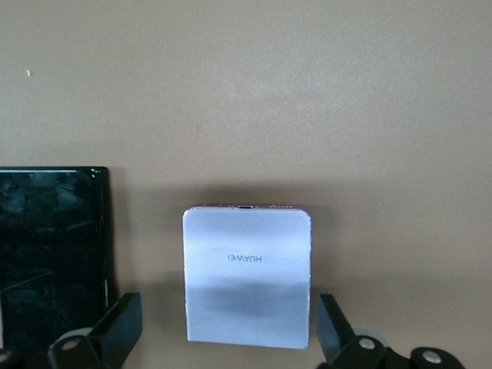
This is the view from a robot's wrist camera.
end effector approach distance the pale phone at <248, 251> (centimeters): 0.9
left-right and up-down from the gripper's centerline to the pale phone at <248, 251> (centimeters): right: 1.0, up: 2.5
